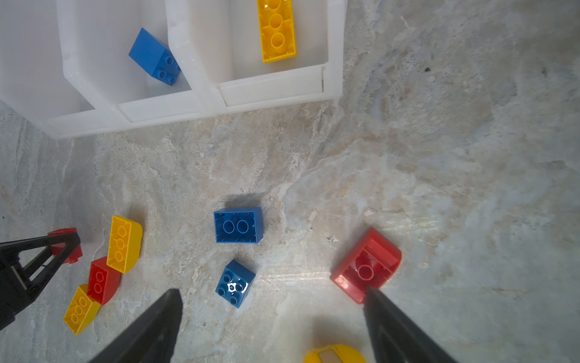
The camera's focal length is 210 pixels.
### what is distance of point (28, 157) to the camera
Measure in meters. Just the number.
0.312

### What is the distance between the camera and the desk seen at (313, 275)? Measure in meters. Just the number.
0.229

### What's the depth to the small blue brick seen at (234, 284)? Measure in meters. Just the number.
0.227

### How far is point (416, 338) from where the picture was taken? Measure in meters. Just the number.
0.068

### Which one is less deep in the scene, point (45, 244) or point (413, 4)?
point (413, 4)

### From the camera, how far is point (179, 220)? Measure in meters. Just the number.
0.259

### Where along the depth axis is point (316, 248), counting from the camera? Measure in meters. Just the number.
0.226

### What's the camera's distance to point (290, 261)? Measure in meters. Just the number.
0.233

